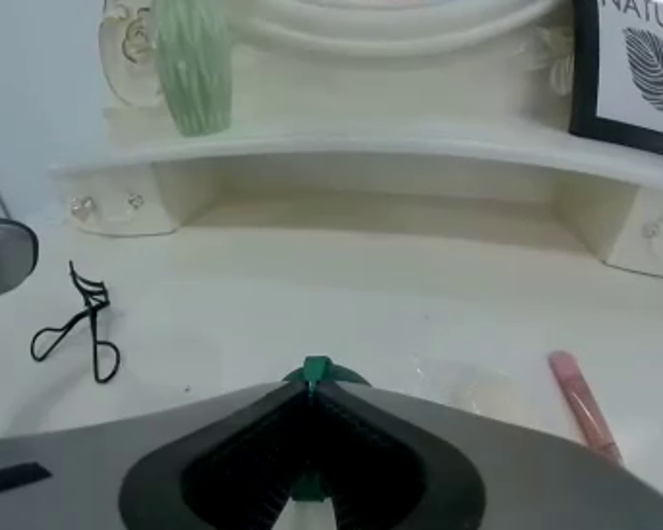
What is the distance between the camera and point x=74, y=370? 14.1 centimetres
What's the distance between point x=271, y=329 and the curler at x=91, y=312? 12.7 centimetres
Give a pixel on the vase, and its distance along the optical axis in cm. x=188, y=49, 14.9 centimetres
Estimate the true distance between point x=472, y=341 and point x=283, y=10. 29.2 centimetres
